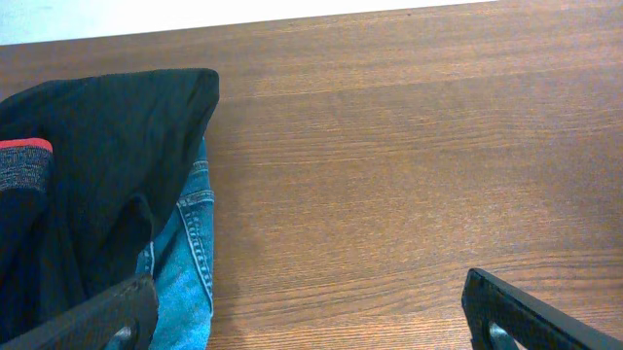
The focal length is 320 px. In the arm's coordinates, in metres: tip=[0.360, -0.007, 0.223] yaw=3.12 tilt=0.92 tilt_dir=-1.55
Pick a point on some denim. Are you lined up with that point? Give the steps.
Denim: at (176, 258)
Where the gripper would land if it went straight down: (322, 317)
Offset right in the picture: about -0.137 m
Offset up in the picture: about 0.049 m
Picture right, in the arm's axes = (cos(yaw), sin(yaw)) = (cos(3.12), sin(3.12)) = (-1.000, 0.022)
Picture up, in the arm's axes = (-sin(yaw), cos(yaw)) = (-0.022, -1.000)
Move = offset right * picture right + offset up * picture up = -0.137 * (-1.000, 0.022) + 0.049 * (-0.022, -1.000) = (0.136, -0.052) m
Goal = tip + move = (0.360, -0.007) + (0.136, -0.052) = (0.496, -0.059) m
Distance to move = sqrt(0.136^2 + (-0.052)^2) = 0.146 m
Lined up (within 0.02 m)? 0.146 >= 0.02, so no
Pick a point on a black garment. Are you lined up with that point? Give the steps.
Black garment: at (122, 122)
Where the gripper would land if it went straight down: (322, 317)
Offset right in the picture: about -0.189 m
Offset up in the picture: about 0.165 m
Picture right, in the arm's axes = (cos(yaw), sin(yaw)) = (cos(3.12), sin(3.12)) = (-1.000, 0.022)
Picture up, in the arm's axes = (-sin(yaw), cos(yaw)) = (-0.022, -1.000)
Move = offset right * picture right + offset up * picture up = -0.189 * (-1.000, 0.022) + 0.165 * (-0.022, -1.000) = (0.185, -0.169) m
Goal = tip + move = (0.360, -0.007) + (0.185, -0.169) = (0.545, -0.176) m
Distance to move = sqrt(0.185^2 + (-0.169)^2) = 0.251 m
Lined up (within 0.02 m)? 0.251 >= 0.02, so no
